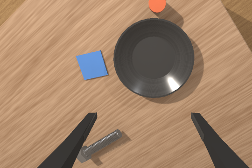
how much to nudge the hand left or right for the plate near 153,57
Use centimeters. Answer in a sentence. The sideways correction needed to align the end effector with the plate near 153,57 is 2 centimeters right.
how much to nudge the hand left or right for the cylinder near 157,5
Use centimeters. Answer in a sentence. The sideways correction needed to align the end effector with the cylinder near 157,5 is 2 centimeters right.
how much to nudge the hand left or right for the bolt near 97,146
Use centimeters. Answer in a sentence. The sideways correction needed to align the end effector with the bolt near 97,146 is 10 centimeters left.
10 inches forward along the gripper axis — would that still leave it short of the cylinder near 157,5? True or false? False.
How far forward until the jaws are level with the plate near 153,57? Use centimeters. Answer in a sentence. To be level with the plate near 153,57, the gripper must still advance 22 centimeters.
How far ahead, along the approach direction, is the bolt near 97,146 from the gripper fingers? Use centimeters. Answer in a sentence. In the gripper's forward direction, the gap from the tips to the bolt near 97,146 measures 21 centimeters.
